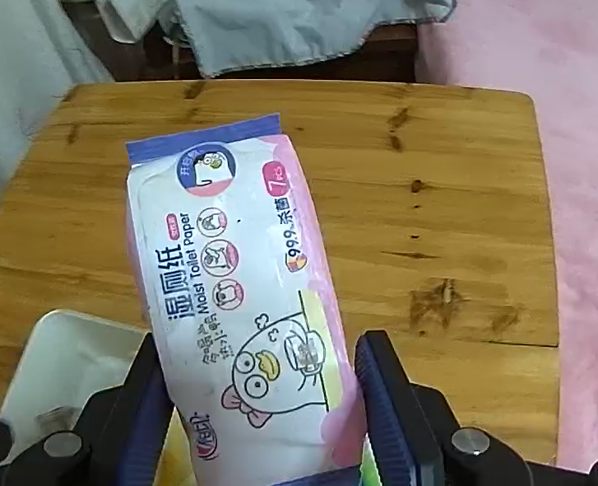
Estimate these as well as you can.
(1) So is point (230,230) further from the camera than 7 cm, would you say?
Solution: Yes.
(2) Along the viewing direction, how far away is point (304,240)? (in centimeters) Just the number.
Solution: 11.5
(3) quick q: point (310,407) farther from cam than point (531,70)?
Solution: No.
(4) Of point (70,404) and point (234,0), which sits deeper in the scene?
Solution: point (234,0)
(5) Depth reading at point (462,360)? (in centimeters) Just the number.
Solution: 39.7
